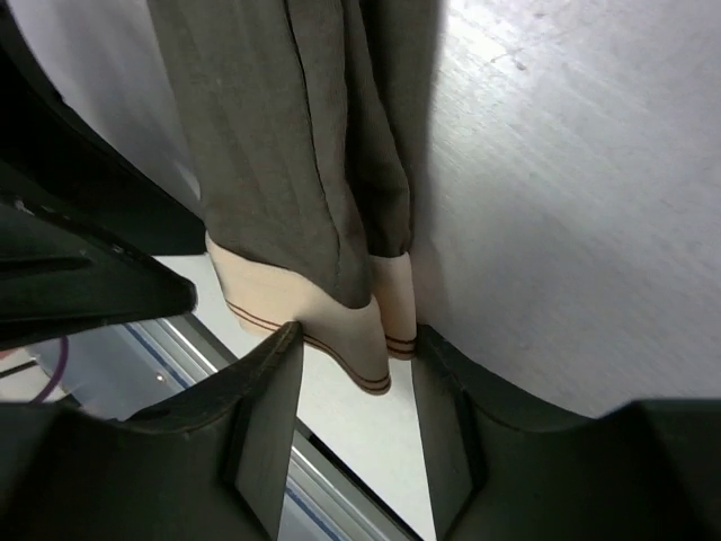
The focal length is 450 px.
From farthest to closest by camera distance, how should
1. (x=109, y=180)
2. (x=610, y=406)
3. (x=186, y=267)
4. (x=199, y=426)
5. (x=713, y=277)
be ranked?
(x=186, y=267) > (x=109, y=180) > (x=610, y=406) > (x=713, y=277) > (x=199, y=426)

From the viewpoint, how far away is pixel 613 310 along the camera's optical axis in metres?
0.11

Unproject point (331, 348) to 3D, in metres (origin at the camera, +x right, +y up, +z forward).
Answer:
(-0.008, -0.025, 0.139)

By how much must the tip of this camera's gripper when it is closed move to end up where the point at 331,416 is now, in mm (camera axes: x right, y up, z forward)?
(-10, -54, 71)

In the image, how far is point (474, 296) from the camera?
13.0 centimetres

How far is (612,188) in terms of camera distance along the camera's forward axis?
9.4 cm

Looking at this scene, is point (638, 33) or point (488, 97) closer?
point (638, 33)

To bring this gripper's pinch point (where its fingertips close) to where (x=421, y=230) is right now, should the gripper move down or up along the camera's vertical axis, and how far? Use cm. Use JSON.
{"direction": "up", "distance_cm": 3.0}

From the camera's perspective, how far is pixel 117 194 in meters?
0.18

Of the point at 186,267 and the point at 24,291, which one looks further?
the point at 186,267

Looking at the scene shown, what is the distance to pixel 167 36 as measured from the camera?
0.12 m

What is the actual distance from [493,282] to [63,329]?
135mm

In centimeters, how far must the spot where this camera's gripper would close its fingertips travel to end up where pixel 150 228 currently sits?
10.4

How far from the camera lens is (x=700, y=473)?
0.03 meters

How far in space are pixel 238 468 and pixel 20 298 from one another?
0.380ft

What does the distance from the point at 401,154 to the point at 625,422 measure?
0.10m

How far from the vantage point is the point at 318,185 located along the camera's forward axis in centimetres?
11.0

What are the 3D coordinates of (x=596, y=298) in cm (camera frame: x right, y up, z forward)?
(5.8, -0.7, 10.8)

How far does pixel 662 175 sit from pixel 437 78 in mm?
52

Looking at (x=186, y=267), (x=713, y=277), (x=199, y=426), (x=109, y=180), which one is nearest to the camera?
(x=199, y=426)

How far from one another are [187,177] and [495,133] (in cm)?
13.6

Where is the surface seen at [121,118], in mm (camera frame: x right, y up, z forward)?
(-108, 68, 199)

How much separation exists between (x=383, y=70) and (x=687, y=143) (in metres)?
0.07

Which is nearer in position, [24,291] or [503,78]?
[503,78]

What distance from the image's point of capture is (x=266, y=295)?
0.15m

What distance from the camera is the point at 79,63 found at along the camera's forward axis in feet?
0.65

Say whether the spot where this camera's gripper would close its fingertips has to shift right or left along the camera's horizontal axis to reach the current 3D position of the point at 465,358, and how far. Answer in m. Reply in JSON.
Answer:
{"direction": "right", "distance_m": 0.029}
